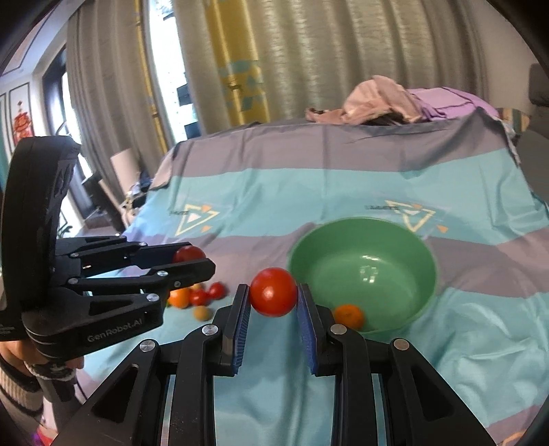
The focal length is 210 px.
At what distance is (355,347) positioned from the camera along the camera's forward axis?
0.066 metres

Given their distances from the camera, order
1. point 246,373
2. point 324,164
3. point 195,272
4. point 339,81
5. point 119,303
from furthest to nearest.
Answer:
1. point 339,81
2. point 324,164
3. point 246,373
4. point 195,272
5. point 119,303

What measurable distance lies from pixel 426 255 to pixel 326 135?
0.449 metres

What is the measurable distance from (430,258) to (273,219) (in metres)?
0.357

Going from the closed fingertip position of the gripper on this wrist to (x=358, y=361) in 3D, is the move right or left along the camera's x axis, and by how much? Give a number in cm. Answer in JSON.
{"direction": "right", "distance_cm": 2.8}

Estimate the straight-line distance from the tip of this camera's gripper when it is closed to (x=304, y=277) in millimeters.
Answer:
195

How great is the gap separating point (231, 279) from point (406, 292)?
0.290m

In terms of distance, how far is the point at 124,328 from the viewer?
0.073m

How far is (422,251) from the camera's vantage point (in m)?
0.246

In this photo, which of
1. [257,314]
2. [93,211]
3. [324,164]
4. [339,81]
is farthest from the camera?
[93,211]

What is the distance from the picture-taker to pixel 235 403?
0.582 ft

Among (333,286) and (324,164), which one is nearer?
(333,286)

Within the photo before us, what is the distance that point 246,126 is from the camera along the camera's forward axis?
0.677 metres

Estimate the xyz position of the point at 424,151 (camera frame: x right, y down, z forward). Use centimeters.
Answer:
(40.1, -22.3, 42.5)

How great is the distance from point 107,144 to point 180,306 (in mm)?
1504

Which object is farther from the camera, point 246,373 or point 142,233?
point 142,233

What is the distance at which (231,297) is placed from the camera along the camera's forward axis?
0.332 m

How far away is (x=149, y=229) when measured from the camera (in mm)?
575

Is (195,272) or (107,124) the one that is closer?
(195,272)

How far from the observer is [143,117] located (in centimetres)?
97.9

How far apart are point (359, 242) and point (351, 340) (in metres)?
0.290

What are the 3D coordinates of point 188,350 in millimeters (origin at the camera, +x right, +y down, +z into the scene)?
(-30, 41, 62)

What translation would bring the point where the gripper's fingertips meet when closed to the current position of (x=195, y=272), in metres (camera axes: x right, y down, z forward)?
(-0.057, -0.009, 0.014)

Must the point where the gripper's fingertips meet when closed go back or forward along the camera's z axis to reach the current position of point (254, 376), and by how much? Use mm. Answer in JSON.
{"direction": "forward", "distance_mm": 77}

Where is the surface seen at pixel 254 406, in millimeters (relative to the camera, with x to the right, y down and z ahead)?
(-21, 184, 171)

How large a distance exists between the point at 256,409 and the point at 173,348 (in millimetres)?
175

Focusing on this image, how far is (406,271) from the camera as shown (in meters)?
0.279
